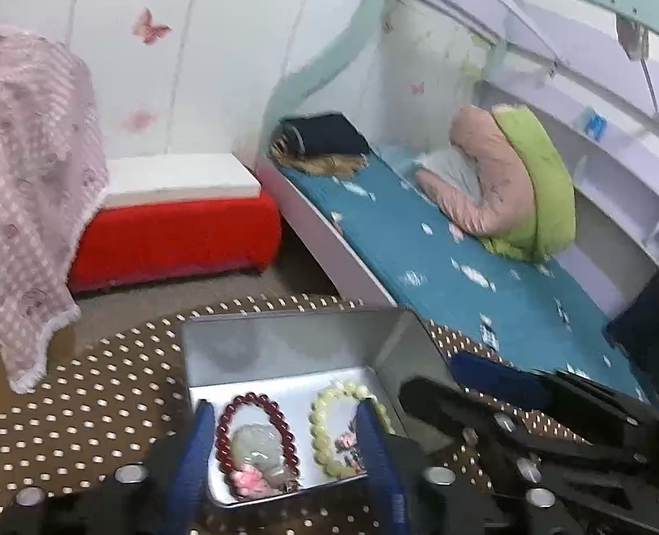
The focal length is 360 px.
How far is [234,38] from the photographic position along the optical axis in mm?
1069

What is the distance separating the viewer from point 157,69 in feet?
3.284

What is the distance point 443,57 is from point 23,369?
79.13 inches

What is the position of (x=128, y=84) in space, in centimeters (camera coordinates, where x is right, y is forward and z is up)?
(-65.6, 97.2, 66.5)

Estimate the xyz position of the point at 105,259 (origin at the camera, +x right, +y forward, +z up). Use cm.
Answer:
(-69.1, 95.7, 4.5)

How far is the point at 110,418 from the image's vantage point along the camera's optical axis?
16.7cm

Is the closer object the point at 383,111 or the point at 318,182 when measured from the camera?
the point at 318,182

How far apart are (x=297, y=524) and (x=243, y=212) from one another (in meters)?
1.094

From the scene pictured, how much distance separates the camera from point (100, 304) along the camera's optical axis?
3.379 ft

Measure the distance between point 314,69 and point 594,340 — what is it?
4.963 ft

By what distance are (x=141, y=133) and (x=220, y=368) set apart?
123.9 centimetres

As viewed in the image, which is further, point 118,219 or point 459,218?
point 459,218

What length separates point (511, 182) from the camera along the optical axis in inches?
47.38

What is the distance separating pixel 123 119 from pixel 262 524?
1313mm

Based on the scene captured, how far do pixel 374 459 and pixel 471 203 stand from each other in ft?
4.552

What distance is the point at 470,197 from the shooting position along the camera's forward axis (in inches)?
52.71

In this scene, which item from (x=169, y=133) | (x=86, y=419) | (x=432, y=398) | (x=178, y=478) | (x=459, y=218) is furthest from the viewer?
(x=459, y=218)

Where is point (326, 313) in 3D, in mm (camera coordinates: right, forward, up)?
(-2, 196, -25)

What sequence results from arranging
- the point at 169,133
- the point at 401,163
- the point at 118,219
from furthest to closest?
the point at 401,163, the point at 169,133, the point at 118,219

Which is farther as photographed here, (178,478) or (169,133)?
(169,133)

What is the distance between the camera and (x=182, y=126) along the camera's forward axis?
3.911 ft

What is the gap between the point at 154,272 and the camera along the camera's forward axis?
1.099m

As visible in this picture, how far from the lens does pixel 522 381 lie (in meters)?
0.153
